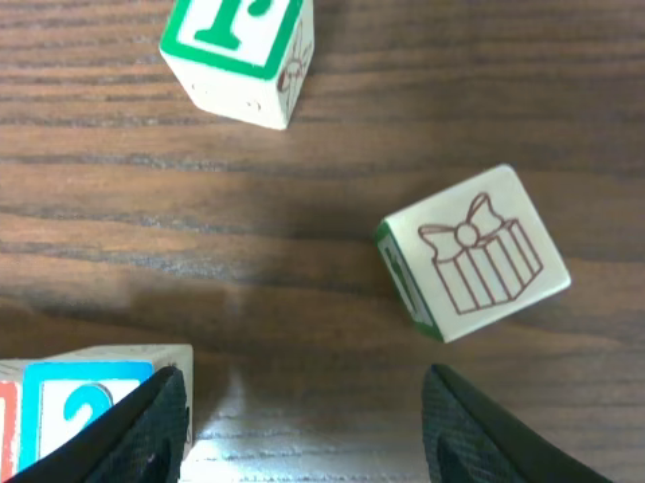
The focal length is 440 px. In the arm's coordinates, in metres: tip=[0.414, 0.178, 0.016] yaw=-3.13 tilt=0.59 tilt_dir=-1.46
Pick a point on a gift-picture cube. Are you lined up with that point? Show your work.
Gift-picture cube: at (477, 255)
Going straight down, the gripper lands at: (304, 380)
Gap right in the image ≈ 0.038 m
Gap up in the image ≈ 0.031 m
Image right, in the arm's axes = (cos(yaw), sin(yaw)) = (cos(-3.13), sin(-3.13)) = (-1.000, -0.012)
Image up, in the arm's axes = (-sin(yaw), cos(yaw)) = (0.012, -1.000)
Move = gap right * image right + gap up * image up = 0.038 * (-1.000, -0.012) + 0.031 * (0.012, -1.000) = (-0.038, -0.031) m
Goal = tip + move = (0.414, 0.178) + (-0.038, -0.031) = (0.376, 0.147) m
Distance to move = sqrt((-0.038)^2 + (-0.031)^2) = 0.049 m
Lined up (within 0.02 m)? 0.049 >= 0.02, so no
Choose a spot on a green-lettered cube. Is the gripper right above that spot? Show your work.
Green-lettered cube: at (238, 47)
Going straight down, the gripper lands at: (304, 380)
Gap right in the image ≈ -0.014 m
Gap up in the image ≈ 0.079 m
Image right, in the arm's axes = (cos(yaw), sin(yaw)) = (cos(-3.13), sin(-3.13)) = (-1.000, -0.012)
Image up, in the arm's axes = (-sin(yaw), cos(yaw)) = (0.012, -1.000)
Move = gap right * image right + gap up * image up = -0.014 * (-1.000, -0.012) + 0.079 * (0.012, -1.000) = (0.015, -0.079) m
Goal = tip + move = (0.414, 0.178) + (0.015, -0.079) = (0.429, 0.099) m
Distance to move = sqrt(0.015^2 + (-0.079)^2) = 0.080 m
Lined up (within 0.02 m)? 0.080 >= 0.02, so no
